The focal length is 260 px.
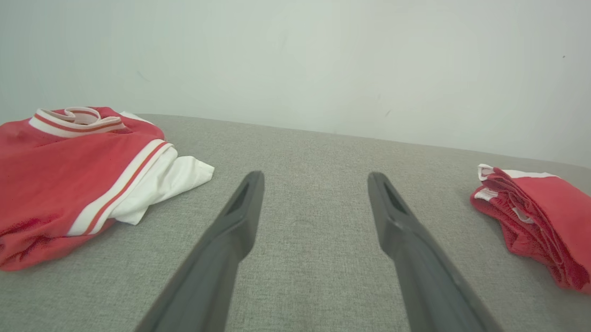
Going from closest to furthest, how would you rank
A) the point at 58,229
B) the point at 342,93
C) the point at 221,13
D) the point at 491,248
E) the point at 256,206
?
the point at 256,206 < the point at 58,229 < the point at 491,248 < the point at 221,13 < the point at 342,93

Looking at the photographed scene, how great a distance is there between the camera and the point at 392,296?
0.20m

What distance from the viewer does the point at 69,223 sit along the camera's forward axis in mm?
194

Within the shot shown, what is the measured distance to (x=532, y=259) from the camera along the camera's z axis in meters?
0.24

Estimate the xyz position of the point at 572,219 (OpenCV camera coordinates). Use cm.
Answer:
(27.1, 5.3, 23.0)

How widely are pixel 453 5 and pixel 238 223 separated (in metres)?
0.66

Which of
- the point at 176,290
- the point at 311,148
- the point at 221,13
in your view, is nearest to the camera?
the point at 176,290

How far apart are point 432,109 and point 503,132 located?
0.711 feet

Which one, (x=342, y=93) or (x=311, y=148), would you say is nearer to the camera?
(x=311, y=148)

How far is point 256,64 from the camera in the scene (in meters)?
0.59

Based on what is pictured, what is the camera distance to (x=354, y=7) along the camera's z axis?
528 millimetres

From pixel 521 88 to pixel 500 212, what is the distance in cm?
51.7

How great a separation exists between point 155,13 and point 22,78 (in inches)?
14.92

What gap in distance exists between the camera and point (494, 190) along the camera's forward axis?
28.1 cm

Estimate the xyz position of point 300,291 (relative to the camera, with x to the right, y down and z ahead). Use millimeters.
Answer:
(4, 97, 196)

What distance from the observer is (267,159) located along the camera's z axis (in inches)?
13.62

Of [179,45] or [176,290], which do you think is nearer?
[176,290]

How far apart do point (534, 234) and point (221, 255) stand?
0.30 meters

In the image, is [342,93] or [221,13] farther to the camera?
[342,93]

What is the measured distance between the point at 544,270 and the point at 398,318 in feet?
0.57

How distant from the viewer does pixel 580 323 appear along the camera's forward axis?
0.19 m

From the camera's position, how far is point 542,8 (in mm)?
514

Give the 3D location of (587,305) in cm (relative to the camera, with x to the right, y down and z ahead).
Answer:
(26.5, 12.7, 20.5)
